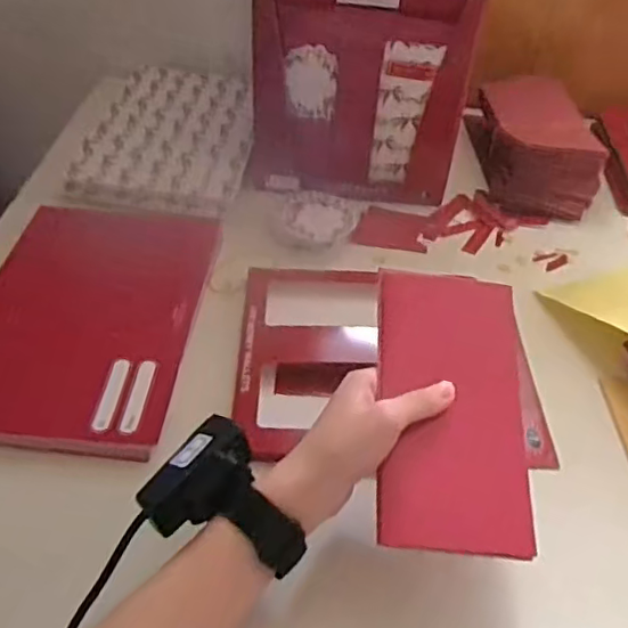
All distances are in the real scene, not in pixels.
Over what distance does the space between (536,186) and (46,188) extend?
19.81 inches

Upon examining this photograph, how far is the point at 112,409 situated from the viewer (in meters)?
0.479

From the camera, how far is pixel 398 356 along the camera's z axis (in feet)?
1.373

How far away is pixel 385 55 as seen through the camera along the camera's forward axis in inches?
23.82

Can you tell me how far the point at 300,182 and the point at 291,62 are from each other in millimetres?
125

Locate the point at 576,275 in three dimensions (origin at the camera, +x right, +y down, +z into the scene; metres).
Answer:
(0.251, -0.037, 0.638)

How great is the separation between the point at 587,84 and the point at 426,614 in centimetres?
72.4

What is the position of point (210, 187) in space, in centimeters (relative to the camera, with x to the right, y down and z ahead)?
(-10.5, -12.8, 67.7)

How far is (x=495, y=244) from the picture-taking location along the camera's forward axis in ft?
2.188

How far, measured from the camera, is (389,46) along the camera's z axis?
23.61 inches

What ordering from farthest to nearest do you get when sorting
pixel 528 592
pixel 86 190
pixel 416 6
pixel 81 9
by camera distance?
pixel 81 9 → pixel 86 190 → pixel 416 6 → pixel 528 592

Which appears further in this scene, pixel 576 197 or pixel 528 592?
pixel 576 197

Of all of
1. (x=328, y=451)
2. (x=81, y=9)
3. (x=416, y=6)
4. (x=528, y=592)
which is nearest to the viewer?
(x=328, y=451)

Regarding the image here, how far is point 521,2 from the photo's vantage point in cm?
82.0

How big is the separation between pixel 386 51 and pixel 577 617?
18.70 inches

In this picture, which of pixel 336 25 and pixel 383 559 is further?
pixel 336 25

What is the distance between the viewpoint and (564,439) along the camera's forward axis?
49.7 cm

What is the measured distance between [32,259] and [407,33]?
0.386 m

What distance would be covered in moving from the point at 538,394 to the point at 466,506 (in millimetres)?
177

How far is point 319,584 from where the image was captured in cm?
41.0

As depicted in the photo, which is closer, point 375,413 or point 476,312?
point 375,413

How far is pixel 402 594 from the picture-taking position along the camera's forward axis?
417mm

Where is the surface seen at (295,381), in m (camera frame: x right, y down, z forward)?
(-0.014, 0.053, 0.529)
